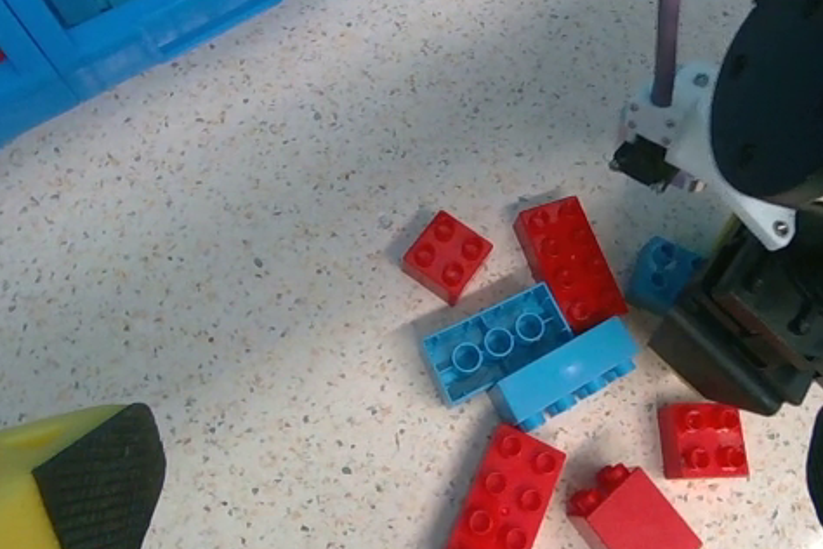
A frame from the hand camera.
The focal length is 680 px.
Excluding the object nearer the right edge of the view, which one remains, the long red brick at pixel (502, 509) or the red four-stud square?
the long red brick
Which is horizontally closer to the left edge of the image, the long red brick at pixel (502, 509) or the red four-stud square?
the long red brick
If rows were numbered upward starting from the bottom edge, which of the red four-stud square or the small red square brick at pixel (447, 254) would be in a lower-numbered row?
the red four-stud square
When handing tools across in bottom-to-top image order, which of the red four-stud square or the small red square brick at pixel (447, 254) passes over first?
the red four-stud square
